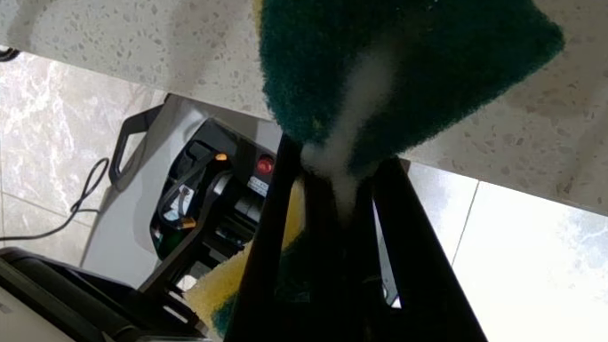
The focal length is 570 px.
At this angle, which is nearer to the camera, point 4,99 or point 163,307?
point 163,307

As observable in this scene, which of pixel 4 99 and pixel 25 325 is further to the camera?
pixel 4 99

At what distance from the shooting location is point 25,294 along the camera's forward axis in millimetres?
433

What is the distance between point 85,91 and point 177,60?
47.51 inches

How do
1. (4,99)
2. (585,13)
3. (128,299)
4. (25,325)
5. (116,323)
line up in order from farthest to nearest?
(4,99), (128,299), (116,323), (25,325), (585,13)

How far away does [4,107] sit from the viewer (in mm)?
1464

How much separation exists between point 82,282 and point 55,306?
187 millimetres

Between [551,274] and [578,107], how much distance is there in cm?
99.3

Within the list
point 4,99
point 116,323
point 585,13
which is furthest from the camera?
point 4,99

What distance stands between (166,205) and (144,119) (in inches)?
6.61

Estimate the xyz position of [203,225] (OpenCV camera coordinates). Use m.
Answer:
(-0.185, 0.097, 1.032)

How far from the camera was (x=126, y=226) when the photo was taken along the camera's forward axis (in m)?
1.11

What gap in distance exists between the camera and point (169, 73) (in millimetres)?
271

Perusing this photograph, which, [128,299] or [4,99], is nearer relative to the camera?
[128,299]

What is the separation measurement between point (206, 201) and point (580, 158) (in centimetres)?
89.6

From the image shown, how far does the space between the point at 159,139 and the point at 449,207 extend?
58.6 centimetres

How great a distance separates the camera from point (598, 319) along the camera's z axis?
3.616 feet

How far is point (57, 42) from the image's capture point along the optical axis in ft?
0.94

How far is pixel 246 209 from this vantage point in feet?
3.44

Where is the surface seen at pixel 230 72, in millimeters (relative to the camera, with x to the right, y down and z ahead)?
(-34, -46, 261)

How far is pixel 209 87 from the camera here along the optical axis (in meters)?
0.27

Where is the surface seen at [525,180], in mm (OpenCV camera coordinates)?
(89, 4, 233)

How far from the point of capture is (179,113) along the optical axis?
3.306 feet
